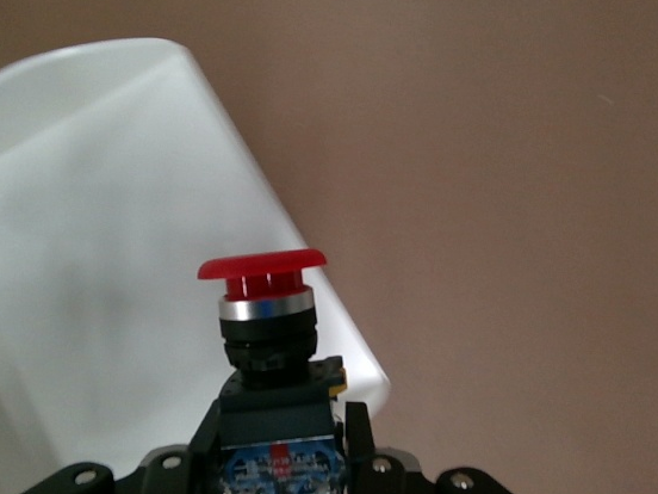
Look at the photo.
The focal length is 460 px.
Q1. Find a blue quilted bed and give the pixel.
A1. I'd need a view that shows the blue quilted bed, and this one doesn't.

